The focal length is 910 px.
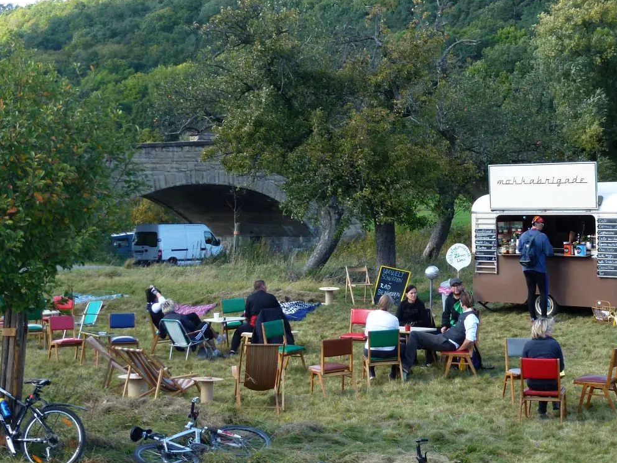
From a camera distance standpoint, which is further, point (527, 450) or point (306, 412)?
point (306, 412)

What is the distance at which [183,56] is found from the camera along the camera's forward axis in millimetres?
56784

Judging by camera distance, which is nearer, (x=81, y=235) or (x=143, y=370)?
(x=81, y=235)

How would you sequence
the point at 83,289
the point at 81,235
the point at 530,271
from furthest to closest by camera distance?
the point at 83,289 → the point at 530,271 → the point at 81,235

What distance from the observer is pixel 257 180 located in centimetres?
2873

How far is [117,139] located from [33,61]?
100cm

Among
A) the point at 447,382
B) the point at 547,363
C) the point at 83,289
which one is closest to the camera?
the point at 547,363

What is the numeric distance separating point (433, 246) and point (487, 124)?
422 centimetres

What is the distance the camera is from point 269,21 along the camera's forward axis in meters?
19.5

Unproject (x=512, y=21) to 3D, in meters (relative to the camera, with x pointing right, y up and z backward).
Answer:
(11.25, 11.55, -49.83)

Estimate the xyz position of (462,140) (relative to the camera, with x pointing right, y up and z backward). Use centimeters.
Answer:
(379, 224, -2236)

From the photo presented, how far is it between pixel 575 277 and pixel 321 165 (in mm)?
5845

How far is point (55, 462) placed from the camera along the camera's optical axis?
7.55m

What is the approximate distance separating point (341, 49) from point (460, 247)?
7.70 metres

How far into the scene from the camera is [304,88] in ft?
65.3

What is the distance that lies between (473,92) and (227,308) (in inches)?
424

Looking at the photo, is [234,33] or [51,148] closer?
[51,148]

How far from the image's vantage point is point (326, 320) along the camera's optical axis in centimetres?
1648

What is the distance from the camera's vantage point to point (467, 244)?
27412 mm

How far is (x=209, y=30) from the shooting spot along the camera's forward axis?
19996 millimetres

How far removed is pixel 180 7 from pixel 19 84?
187ft

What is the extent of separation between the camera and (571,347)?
13.1 m

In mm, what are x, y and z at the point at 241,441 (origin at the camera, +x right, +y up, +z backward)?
(-602, -1875, -8225)
